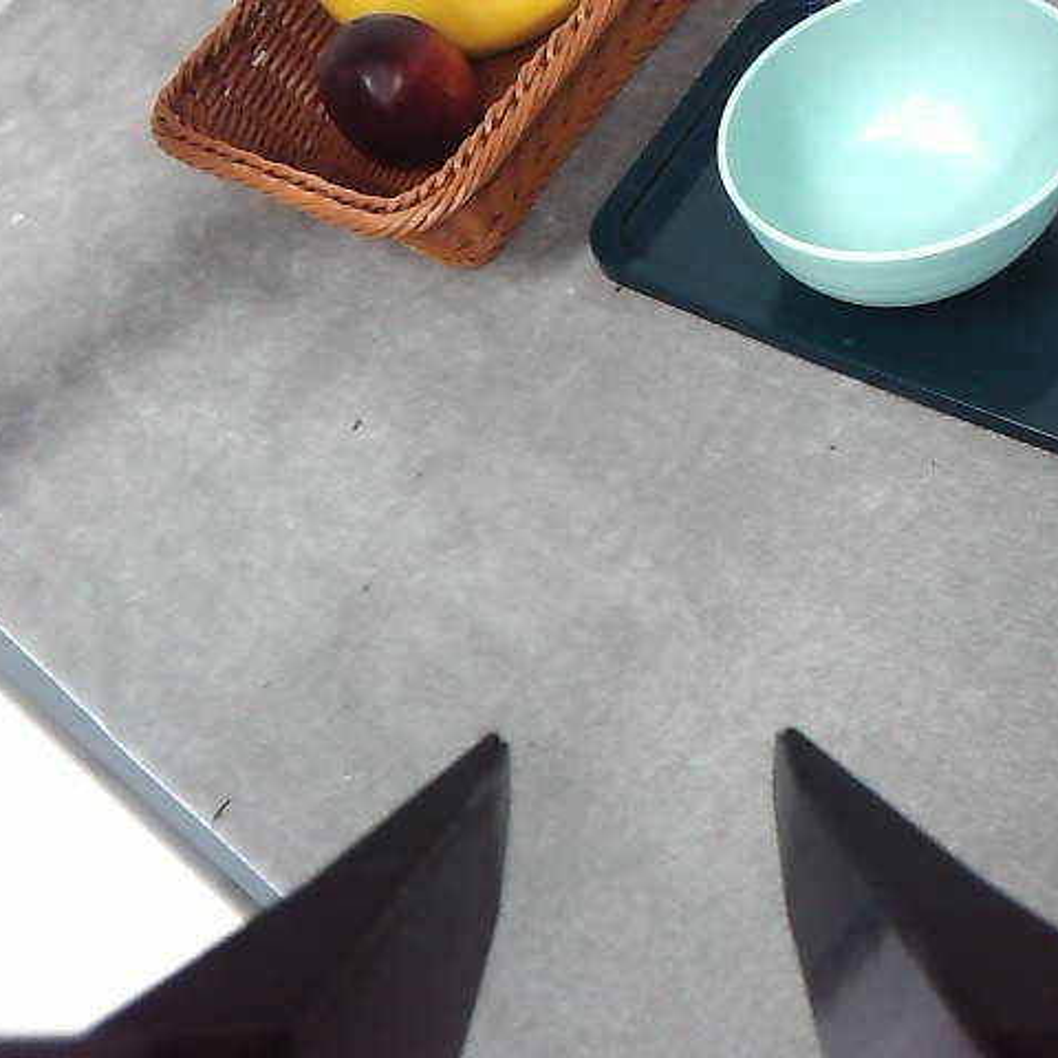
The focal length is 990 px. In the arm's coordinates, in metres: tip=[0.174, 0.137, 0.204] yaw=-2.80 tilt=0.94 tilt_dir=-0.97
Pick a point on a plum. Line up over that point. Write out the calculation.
Plum: pixel (400, 84)
Spot straight below the gripper: (861, 956)
Error right in the image ≈ -0.142 m
Error up in the image ≈ 0.327 m
Image right, in the arm's axes = (cos(yaw), sin(yaw)) = (cos(-2.80), sin(-2.80)) = (-0.942, -0.335)
Image up, in the arm's axes = (-sin(yaw), cos(yaw)) = (0.335, -0.942)
Move = error right × image right + error up × image up = -0.142 × (-0.942, -0.335) + 0.327 × (0.335, -0.942) = (0.243, -0.260) m
New position = tip + move = (0.174, 0.137) + (0.243, -0.260) = (0.417, -0.123) m
Length of the move = √(0.243² + (-0.260)²) = 0.356 m
Lined up before moving (within 0.02 m)? 0.356 ≥ 0.02, so no
